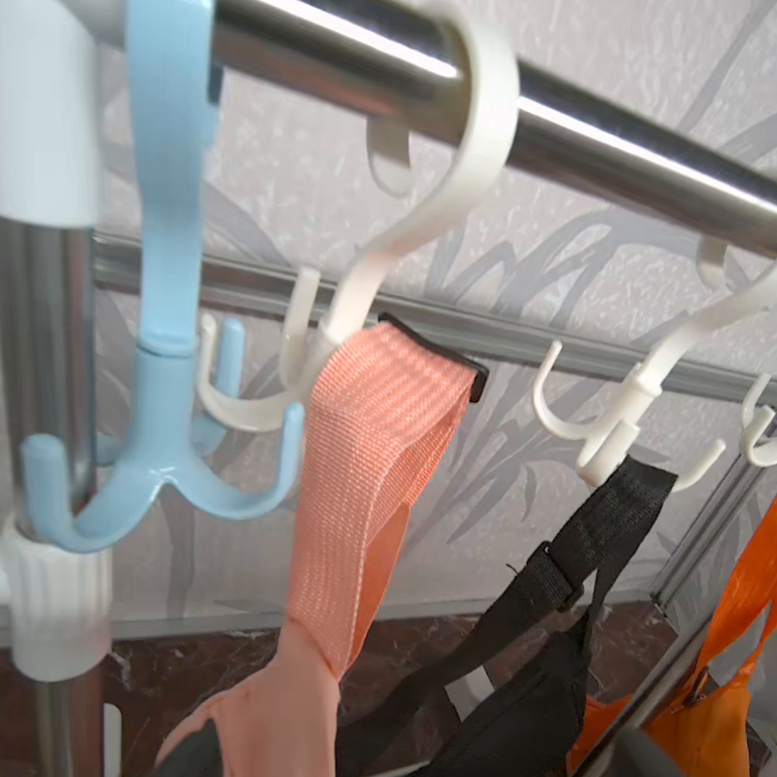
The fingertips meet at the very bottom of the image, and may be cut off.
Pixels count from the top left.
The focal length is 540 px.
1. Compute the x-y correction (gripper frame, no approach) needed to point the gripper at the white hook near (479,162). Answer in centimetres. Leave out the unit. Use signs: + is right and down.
1.4, -8.8
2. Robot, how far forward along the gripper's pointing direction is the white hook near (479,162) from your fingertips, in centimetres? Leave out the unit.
7.3
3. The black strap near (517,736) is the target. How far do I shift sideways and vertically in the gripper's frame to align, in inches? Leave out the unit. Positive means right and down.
3.1, 11.3
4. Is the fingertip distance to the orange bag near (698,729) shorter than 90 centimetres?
yes
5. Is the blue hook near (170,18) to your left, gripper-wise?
yes
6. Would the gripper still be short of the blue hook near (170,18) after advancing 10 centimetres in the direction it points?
no
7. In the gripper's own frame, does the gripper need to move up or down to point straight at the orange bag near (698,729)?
down
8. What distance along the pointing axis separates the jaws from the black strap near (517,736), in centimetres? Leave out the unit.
21.8
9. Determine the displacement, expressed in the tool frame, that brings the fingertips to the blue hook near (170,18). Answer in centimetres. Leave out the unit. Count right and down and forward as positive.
-4.1, -10.8, 5.0
